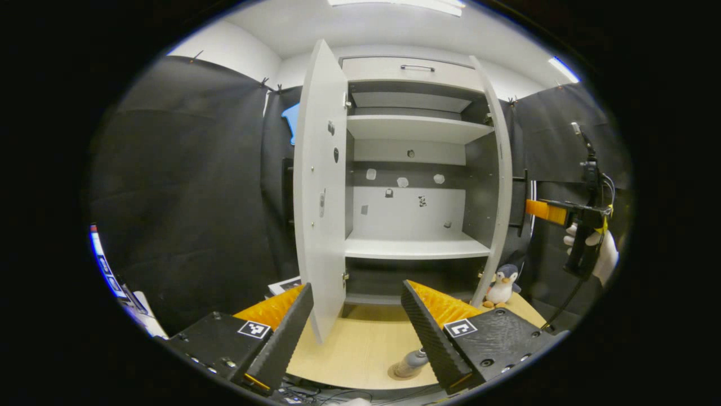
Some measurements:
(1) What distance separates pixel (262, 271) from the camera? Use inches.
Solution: 36.5
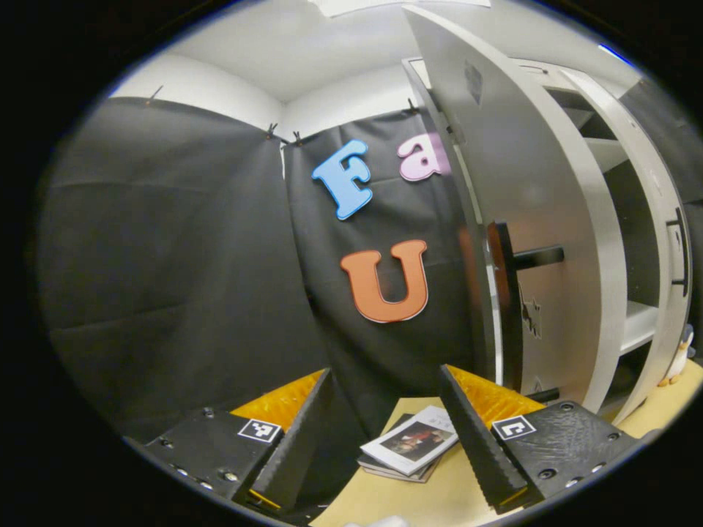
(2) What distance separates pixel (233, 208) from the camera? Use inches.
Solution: 26.7
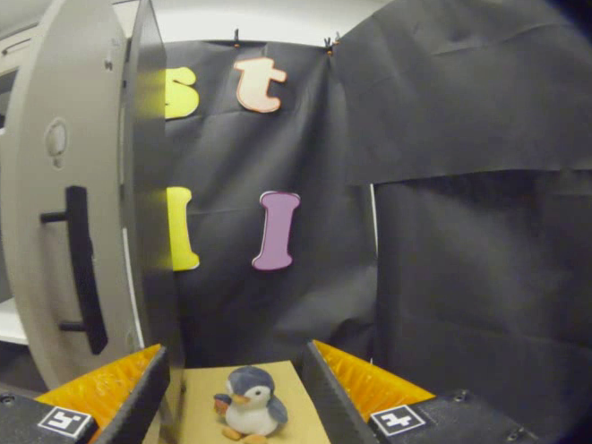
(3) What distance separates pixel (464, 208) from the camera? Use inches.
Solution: 24.4
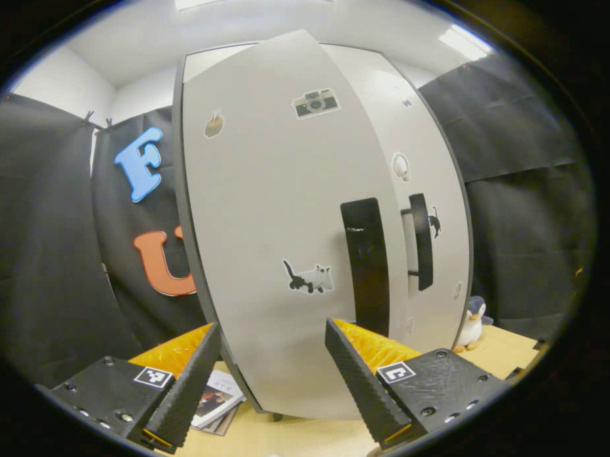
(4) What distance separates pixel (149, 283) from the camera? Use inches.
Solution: 25.3
